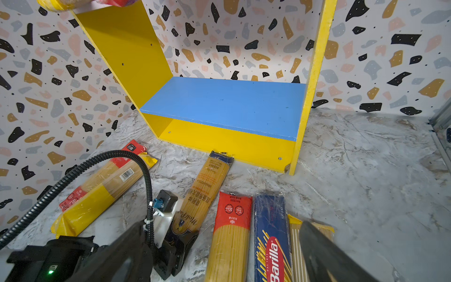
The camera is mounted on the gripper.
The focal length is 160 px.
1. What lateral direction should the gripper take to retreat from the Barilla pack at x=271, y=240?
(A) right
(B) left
B
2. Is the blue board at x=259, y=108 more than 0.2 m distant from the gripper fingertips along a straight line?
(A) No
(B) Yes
B
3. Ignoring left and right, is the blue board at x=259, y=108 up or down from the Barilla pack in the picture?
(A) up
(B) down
A
